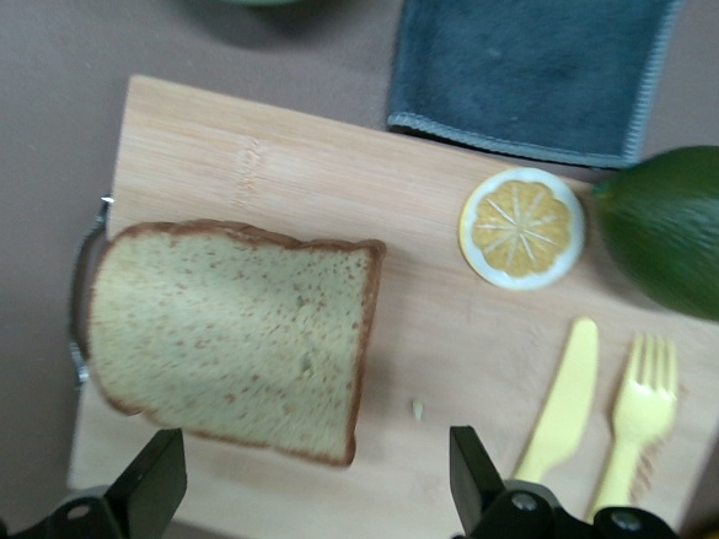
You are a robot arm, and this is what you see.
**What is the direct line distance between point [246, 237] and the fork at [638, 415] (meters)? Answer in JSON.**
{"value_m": 0.213}

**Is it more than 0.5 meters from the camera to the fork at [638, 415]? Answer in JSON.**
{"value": false}

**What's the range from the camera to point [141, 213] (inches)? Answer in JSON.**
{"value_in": 9.7}

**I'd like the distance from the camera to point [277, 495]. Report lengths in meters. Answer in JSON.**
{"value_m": 0.267}

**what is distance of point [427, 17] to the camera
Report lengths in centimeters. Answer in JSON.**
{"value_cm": 22.5}

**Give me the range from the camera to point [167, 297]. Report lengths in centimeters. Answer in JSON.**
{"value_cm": 23.4}

